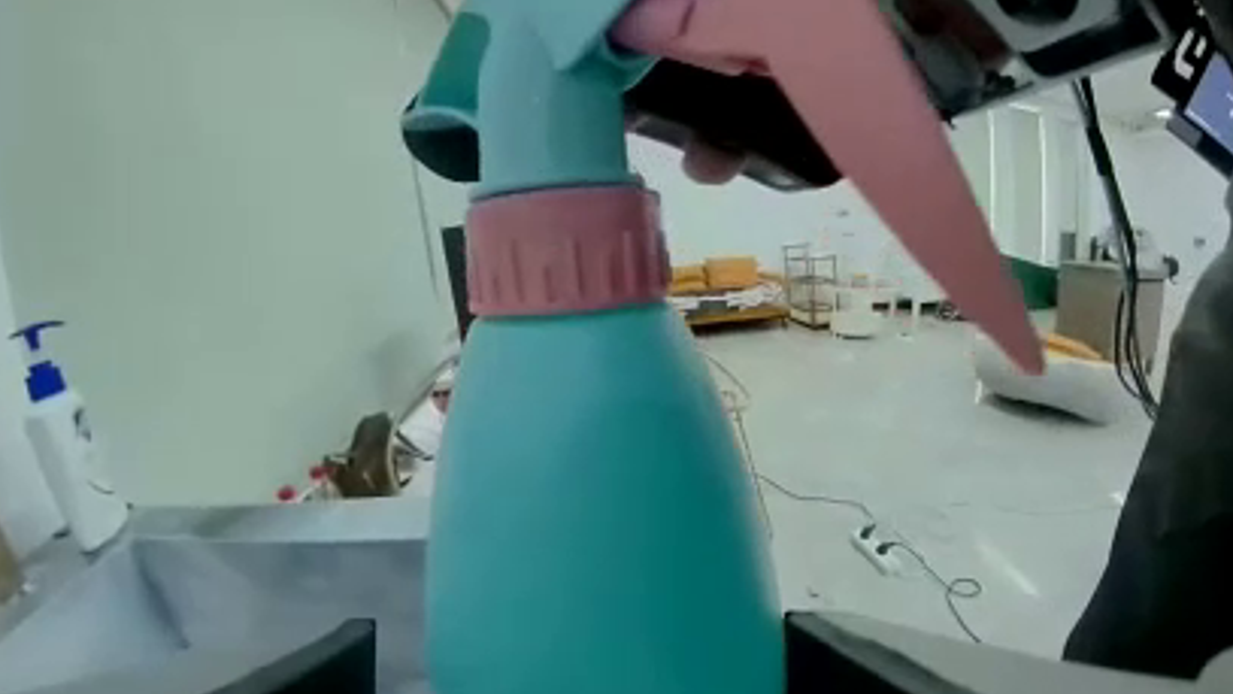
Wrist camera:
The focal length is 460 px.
longest side of the pink collar @ 561,256: 2.6 cm
